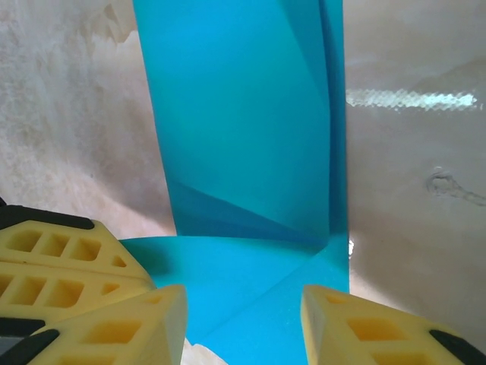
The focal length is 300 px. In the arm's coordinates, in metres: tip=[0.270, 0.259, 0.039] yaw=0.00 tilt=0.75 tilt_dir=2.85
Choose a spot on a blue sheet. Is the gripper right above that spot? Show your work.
Blue sheet: at (245, 75)
Where the gripper would land: (298, 261)
Offset right in the image ≈ -0.025 m
Offset up in the image ≈ 0.069 m
Image right, in the arm's axes = (cos(yaw), sin(yaw)) = (cos(0.00), sin(0.00)) = (1.000, 0.000)
Image up, in the arm's axes = (-sin(yaw), cos(yaw)) = (0.000, 1.000)
Move = offset right * image right + offset up * image up = -0.025 * (1.000, 0.000) + 0.069 * (0.000, 1.000) = (-0.025, 0.069) m
Target = tip + move = (0.270, 0.259) + (-0.025, 0.069) = (0.245, 0.328) m
Length of the move = sqrt((-0.025)^2 + 0.069^2) = 0.073 m
Lined up (within 0.02 m)? 0.073 >= 0.02, so no
